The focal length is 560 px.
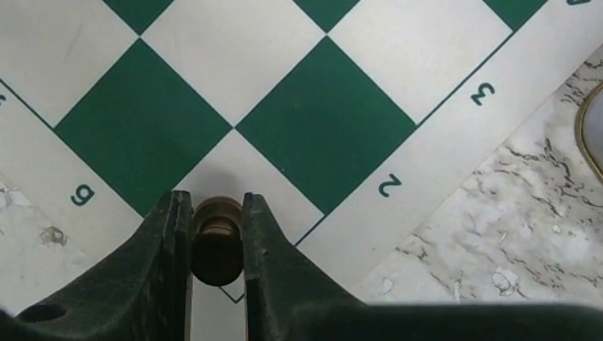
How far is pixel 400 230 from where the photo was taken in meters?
0.169

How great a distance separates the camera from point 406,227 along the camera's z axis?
0.169 meters

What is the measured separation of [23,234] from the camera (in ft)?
0.522

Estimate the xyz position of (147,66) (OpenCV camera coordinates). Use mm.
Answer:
(-44, -29, 153)

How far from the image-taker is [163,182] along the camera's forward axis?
159 mm

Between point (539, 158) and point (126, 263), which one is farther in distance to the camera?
point (539, 158)

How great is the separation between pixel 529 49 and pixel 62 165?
0.137 meters

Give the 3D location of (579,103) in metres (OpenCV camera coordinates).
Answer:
(0.079, -0.019, 0.168)

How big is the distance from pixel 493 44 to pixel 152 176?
0.104 metres

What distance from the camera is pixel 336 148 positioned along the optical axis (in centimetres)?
16.2

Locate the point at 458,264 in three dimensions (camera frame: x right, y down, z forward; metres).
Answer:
(0.046, 0.027, 0.173)

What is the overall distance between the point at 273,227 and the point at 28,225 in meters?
0.086

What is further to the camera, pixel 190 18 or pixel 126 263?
pixel 190 18

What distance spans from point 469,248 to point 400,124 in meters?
0.043

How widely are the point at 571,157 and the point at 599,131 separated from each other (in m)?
0.013

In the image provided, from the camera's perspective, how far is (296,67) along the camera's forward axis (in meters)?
0.157

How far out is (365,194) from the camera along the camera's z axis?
6.53 inches

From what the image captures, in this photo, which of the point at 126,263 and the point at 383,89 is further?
the point at 383,89

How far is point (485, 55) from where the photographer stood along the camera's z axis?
16.2cm

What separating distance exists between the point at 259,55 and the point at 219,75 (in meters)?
0.012

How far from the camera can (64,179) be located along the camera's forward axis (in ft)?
0.513
